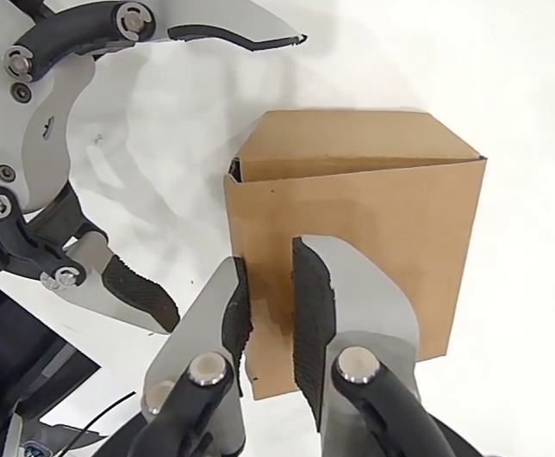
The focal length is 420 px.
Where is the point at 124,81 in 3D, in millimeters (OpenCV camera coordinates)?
(-75, -71, 213)

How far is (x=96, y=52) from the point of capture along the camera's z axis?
13.6cm

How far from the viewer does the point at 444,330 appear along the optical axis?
0.162 meters

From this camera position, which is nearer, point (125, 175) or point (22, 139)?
point (22, 139)

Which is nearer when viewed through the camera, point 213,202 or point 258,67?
point 258,67

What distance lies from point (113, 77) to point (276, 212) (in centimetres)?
13.5

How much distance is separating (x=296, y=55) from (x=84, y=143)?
11.9 centimetres

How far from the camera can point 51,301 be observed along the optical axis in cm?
27.5

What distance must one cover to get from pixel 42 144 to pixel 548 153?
0.728 feet

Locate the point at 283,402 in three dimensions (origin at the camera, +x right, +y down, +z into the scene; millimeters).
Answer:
(2, 128, 293)

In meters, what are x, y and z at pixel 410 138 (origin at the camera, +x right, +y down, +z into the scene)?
(0.050, -0.035, 0.157)

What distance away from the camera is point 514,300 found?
23.5 centimetres

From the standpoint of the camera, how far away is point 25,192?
14.0 cm

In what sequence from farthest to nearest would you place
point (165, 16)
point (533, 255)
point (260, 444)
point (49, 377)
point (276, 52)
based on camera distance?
point (49, 377) > point (260, 444) > point (533, 255) > point (276, 52) > point (165, 16)

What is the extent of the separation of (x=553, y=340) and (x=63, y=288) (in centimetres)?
27.7

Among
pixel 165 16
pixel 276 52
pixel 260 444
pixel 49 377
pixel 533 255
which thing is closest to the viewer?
pixel 165 16

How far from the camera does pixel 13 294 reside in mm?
277

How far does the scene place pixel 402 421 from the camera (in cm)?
7.1

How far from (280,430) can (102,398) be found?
0.678m

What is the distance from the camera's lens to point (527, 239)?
21.9cm

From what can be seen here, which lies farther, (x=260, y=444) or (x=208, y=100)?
(x=260, y=444)

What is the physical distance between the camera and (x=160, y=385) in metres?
0.086

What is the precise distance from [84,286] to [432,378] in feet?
0.732
